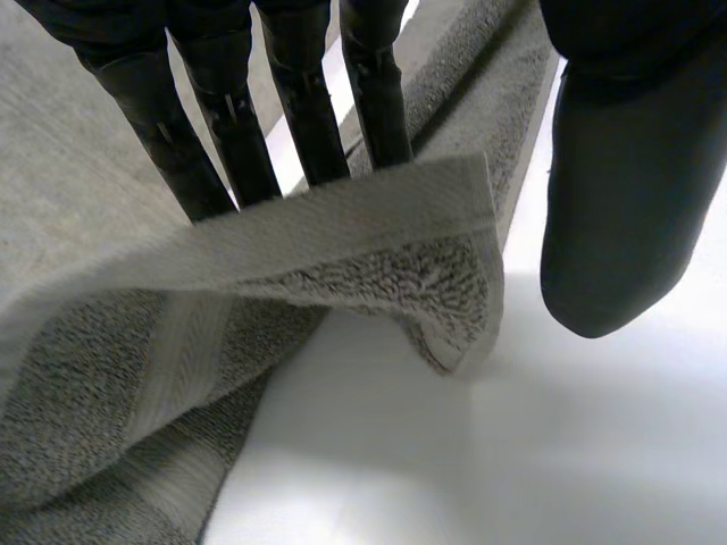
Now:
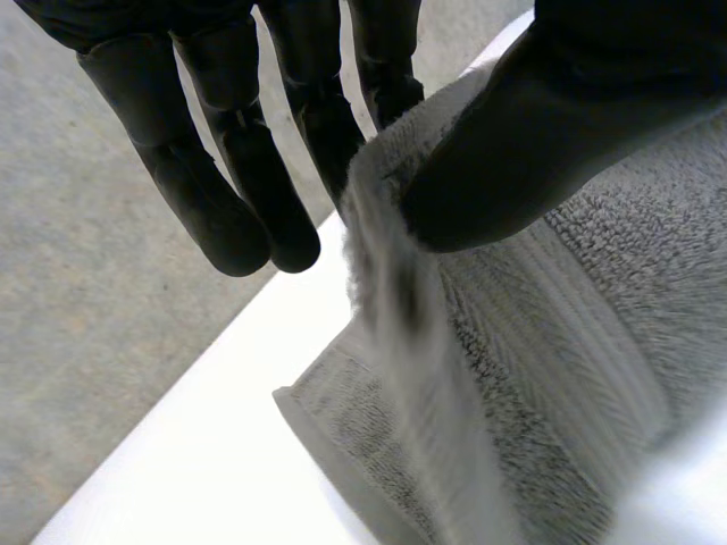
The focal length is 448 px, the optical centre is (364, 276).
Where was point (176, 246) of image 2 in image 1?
[46, 269]
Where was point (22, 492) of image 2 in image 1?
out of view
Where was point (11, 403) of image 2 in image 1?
out of view
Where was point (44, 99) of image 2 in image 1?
out of view
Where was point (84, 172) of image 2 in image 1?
out of view
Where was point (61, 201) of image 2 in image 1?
out of view
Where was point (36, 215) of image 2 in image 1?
out of view
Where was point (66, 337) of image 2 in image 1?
out of view
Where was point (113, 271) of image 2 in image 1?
out of view
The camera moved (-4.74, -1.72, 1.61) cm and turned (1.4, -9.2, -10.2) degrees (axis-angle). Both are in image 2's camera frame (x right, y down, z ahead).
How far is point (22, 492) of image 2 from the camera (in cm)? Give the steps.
In image 1: out of view, so can't triangulate
Estimated depth ≈ 53.1 cm
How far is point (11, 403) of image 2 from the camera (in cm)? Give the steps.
In image 1: out of view, so can't triangulate
Estimated depth ≈ 52.2 cm
